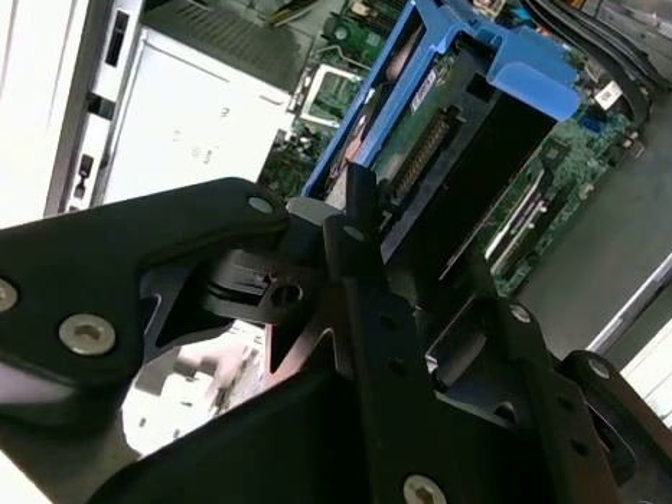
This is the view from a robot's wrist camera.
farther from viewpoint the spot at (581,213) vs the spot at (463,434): The spot at (581,213).
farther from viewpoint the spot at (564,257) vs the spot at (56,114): The spot at (564,257).
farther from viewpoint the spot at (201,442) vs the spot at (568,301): The spot at (568,301).
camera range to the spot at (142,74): 292 mm.
